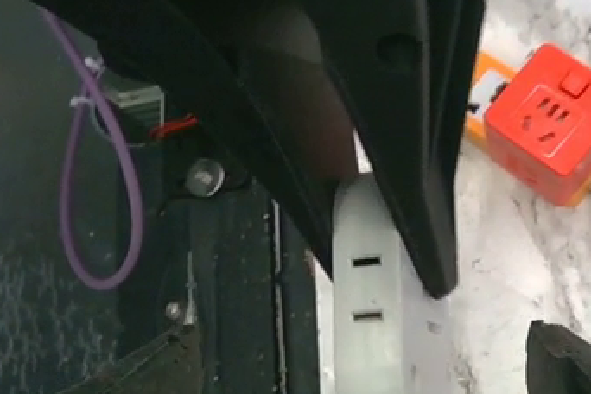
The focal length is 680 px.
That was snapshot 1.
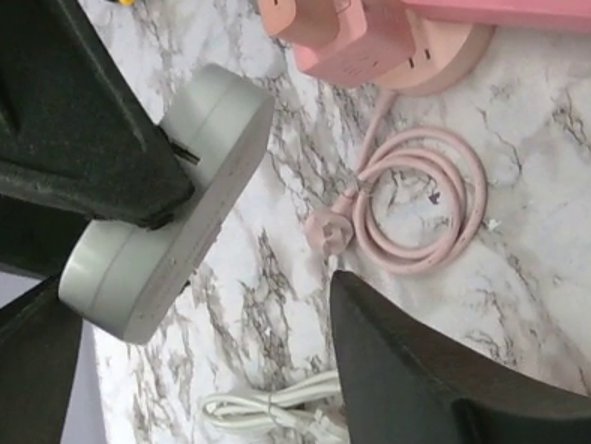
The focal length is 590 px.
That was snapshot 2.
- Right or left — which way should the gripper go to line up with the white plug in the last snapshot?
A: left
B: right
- A
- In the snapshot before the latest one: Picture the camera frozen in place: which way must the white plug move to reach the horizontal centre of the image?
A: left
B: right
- A
